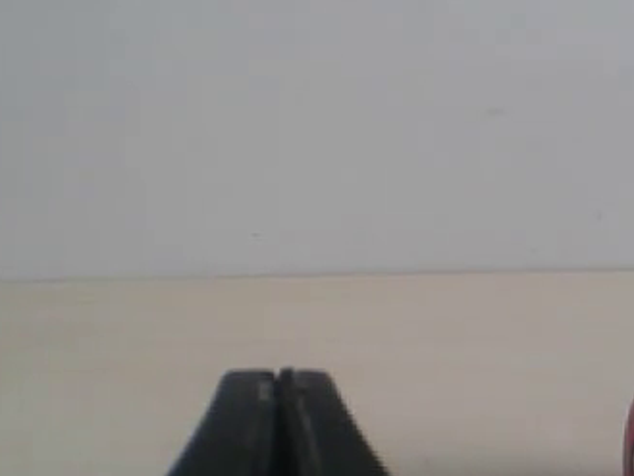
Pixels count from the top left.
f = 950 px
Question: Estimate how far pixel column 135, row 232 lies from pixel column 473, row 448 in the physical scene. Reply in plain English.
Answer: The vector from pixel column 473, row 448 to pixel column 135, row 232 has a length of 287 millimeters.

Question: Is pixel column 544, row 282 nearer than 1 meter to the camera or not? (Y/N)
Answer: Y

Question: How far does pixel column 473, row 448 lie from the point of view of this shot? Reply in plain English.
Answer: Relative to the camera, pixel column 473, row 448 sits at a depth of 498 millimeters.

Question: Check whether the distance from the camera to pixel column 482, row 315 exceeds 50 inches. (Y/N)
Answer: N

